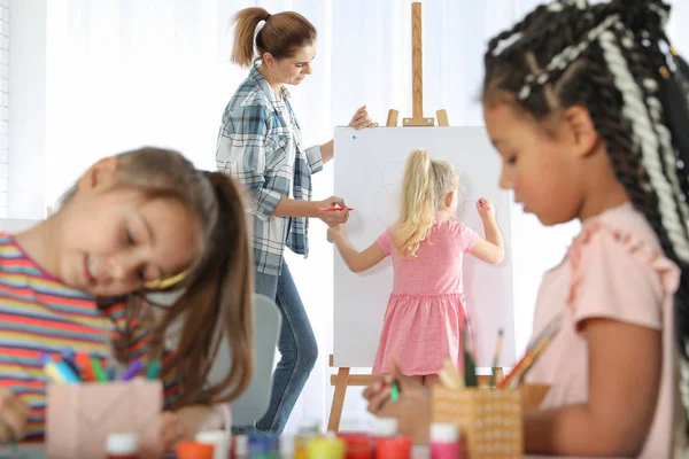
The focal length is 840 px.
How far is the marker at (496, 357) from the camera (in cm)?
86.9
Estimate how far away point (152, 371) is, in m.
0.953
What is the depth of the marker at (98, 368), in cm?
85.7
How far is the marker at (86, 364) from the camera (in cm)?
85.2
